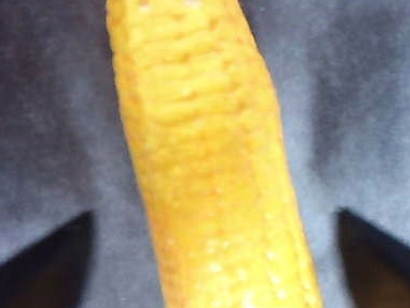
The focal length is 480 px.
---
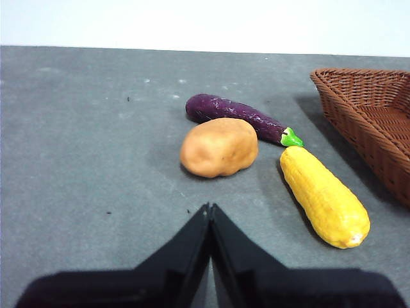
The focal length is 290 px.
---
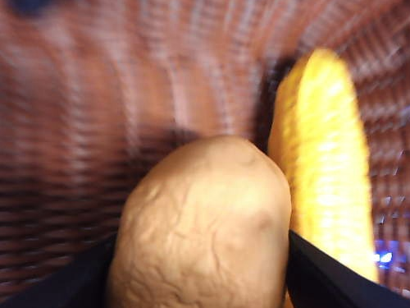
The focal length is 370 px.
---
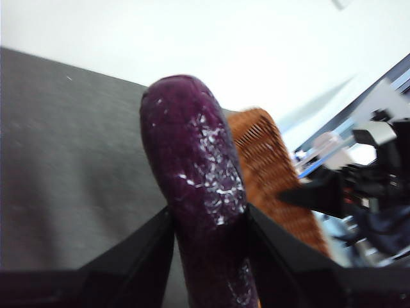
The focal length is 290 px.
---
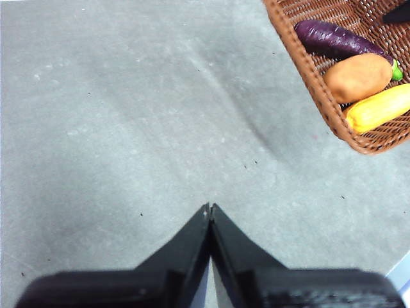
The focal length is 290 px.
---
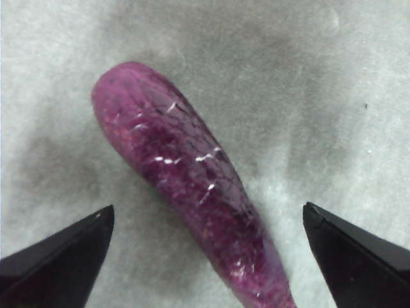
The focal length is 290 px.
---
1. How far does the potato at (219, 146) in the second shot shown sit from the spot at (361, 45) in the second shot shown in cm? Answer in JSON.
{"answer_cm": 70.3}
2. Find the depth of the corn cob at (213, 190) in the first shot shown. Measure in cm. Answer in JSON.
{"answer_cm": 10.9}
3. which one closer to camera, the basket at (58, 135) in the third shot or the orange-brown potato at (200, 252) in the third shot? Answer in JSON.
{"answer": "orange-brown potato"}
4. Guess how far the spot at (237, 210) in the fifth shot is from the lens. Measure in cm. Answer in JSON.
{"answer_cm": 43.8}
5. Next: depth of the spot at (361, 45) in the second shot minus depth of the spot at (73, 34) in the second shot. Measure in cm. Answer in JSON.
{"answer_cm": 13.3}
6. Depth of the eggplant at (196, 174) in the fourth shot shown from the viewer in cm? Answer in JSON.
{"answer_cm": 10.4}
